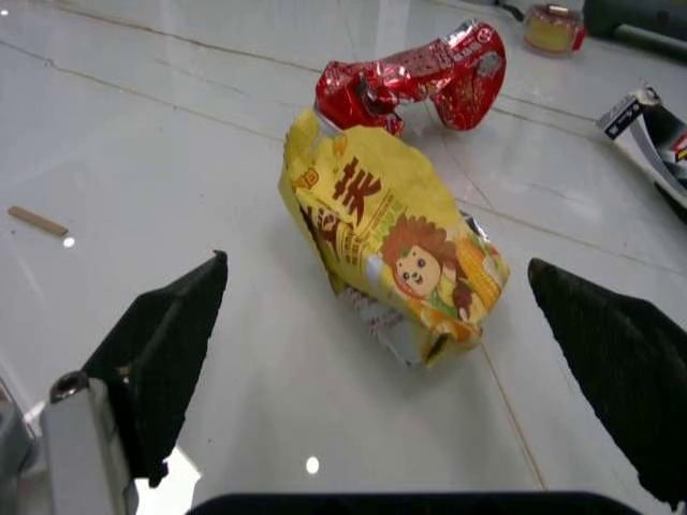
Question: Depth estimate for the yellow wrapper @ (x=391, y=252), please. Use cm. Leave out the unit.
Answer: 12.0

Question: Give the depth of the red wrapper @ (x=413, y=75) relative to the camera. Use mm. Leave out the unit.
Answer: 211

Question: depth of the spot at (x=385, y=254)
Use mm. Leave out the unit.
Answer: 119

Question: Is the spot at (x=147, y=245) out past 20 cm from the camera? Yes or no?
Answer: no

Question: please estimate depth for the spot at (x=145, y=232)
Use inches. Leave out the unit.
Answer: 6.6

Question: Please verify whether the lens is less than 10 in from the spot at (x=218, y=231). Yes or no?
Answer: yes

